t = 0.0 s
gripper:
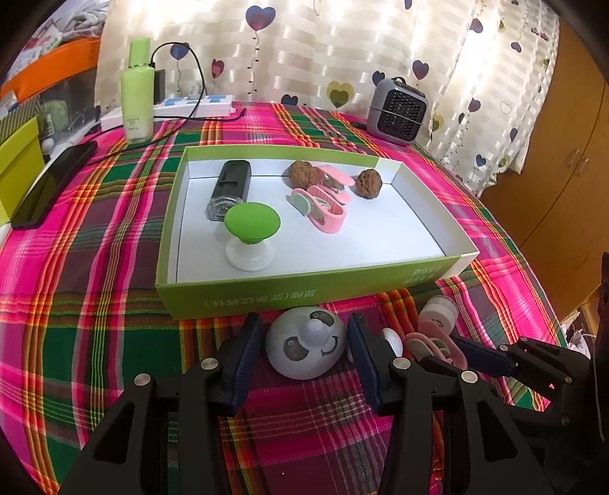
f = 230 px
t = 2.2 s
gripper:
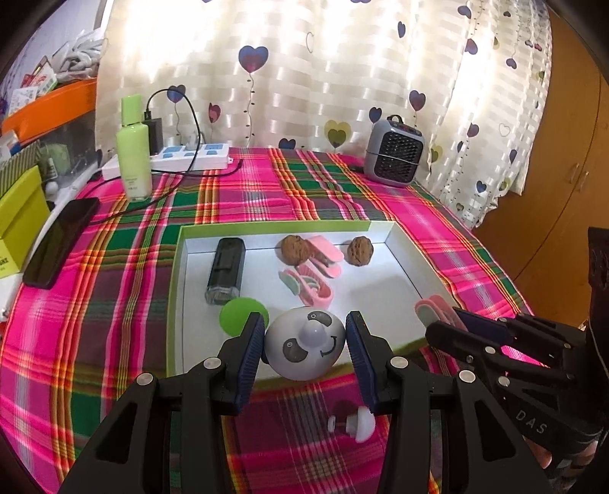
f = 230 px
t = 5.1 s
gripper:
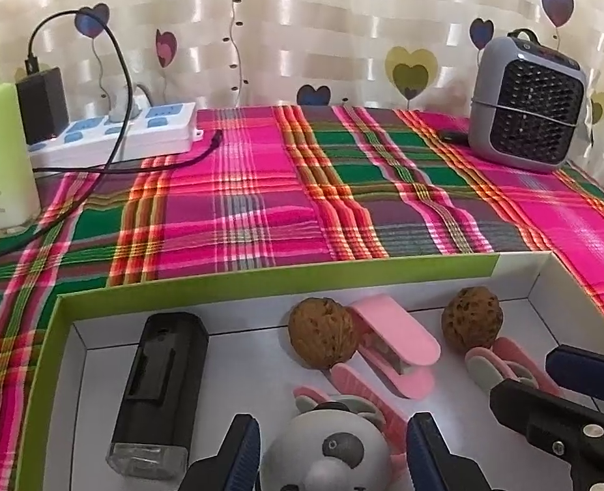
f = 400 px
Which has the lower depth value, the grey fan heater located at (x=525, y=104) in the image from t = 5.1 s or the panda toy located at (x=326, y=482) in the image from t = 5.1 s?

the panda toy

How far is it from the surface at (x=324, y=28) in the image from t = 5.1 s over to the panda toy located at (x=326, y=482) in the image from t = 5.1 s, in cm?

46.9cm

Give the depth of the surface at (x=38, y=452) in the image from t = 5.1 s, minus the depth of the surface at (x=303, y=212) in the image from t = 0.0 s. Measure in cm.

-9.4cm

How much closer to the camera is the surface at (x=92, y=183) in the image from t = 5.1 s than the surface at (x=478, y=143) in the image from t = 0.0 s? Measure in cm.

34.7cm

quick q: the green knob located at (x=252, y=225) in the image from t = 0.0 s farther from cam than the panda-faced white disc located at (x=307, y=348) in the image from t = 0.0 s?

yep

